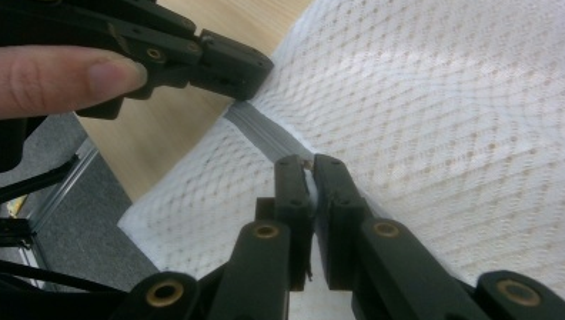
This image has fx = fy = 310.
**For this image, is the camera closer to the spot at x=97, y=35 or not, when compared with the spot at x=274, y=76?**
yes

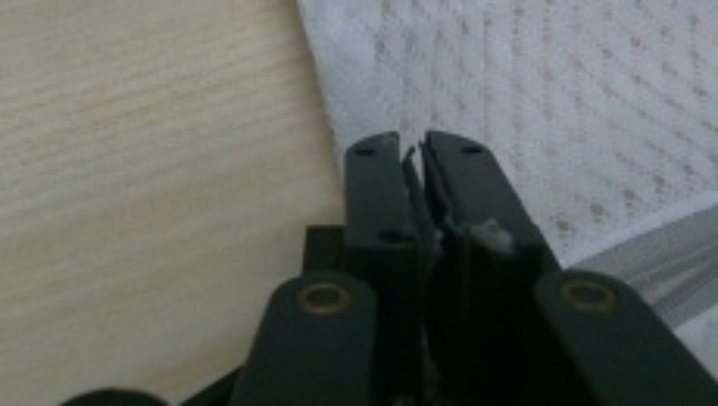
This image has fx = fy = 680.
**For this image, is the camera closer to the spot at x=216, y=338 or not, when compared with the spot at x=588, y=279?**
no

